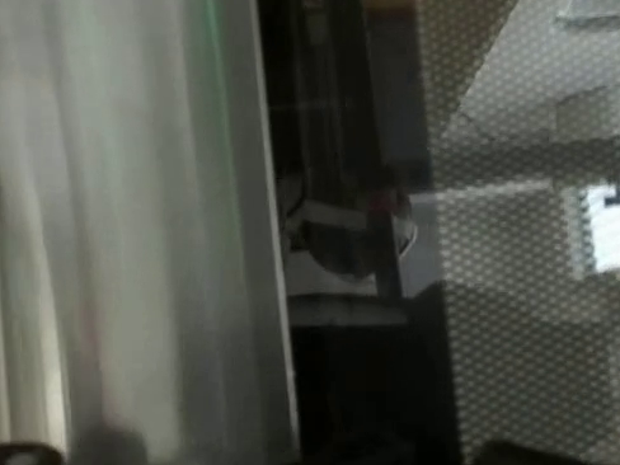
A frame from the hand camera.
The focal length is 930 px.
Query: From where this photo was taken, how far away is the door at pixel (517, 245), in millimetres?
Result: 170 millimetres
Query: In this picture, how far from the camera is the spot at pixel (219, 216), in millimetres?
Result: 162 millimetres
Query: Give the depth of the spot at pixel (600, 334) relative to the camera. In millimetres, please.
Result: 167 millimetres
